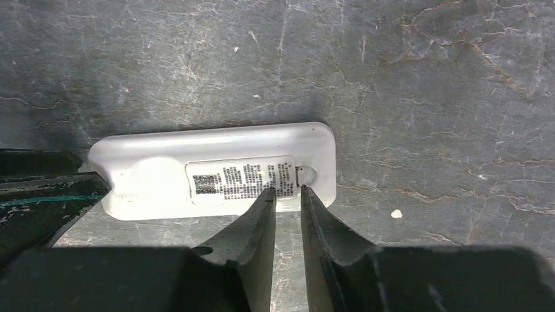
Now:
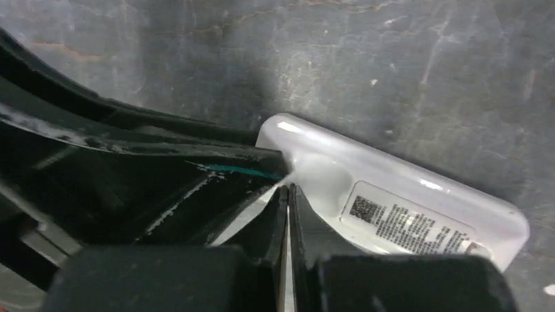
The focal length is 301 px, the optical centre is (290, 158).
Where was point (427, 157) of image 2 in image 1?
[291, 116]
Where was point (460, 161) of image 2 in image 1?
[318, 117]
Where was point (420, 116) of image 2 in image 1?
[281, 80]
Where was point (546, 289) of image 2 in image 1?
[392, 214]
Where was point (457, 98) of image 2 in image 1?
[309, 62]
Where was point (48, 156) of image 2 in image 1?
moved
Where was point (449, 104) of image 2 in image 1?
[303, 67]
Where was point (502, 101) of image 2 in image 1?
[344, 63]
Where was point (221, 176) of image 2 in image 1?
moved
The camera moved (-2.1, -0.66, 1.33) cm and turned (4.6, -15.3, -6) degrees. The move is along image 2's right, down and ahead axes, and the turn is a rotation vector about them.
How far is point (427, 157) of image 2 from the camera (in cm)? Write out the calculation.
In image 1: (291, 116)
Lens distortion: small
Corrected for the turn = (291, 116) rotated by (-4.6, 15.3, 6) degrees = (376, 144)
Shift in x = 376 - 427 = -51 px
Pixels from centre = 376 - 290 = 86 px
Depth = (focal length * move right - pixels from centre * move ahead) / shift = (301 * (-2.1) - 86 * 1.33) / (-51) = (-632.1 - 114.38) / (-51) = -746.48 / (-51) = 14.6 cm
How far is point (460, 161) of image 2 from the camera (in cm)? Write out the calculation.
In image 1: (318, 117)
Lens distortion: small
Corrected for the turn = (318, 117) rotated by (-4.6, 15.3, 6) degrees = (406, 147)
Shift in x = 406 - 460 = -54 px
Pixels from centre = 406 - 290 = 116 px
Depth = (focal length * move right - pixels from centre * move ahead) / shift = (301 * (-2.1) - 116 * 1.33) / (-54) = (-632.1 - 154.28) / (-54) = -786.38 / (-54) = 14.6 cm
